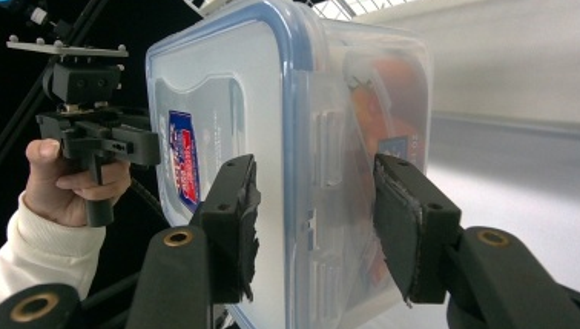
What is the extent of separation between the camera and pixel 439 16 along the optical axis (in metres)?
0.36

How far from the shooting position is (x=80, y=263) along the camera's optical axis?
0.36 metres

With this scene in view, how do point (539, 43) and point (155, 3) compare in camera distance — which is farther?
point (155, 3)

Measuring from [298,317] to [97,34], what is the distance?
47.37 inches

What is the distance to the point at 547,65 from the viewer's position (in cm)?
24.7

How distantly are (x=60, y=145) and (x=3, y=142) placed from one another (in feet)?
3.23

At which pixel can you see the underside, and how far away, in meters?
(330,169), 0.092 meters

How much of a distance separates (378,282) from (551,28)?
0.26 metres

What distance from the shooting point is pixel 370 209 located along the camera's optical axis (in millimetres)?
109

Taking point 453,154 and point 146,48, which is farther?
point 146,48

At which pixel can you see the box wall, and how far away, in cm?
(392, 94), 11.4 cm

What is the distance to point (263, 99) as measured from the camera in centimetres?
10.2

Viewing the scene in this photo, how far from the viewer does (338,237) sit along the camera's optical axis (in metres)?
0.10

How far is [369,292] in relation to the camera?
0.396 ft

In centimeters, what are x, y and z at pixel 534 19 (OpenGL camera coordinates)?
(20.0, 11.8, -27.2)

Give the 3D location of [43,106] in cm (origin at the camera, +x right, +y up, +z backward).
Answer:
(-75.8, 17.7, -101.1)

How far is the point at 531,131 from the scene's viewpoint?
248 millimetres

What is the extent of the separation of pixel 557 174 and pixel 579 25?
0.375ft
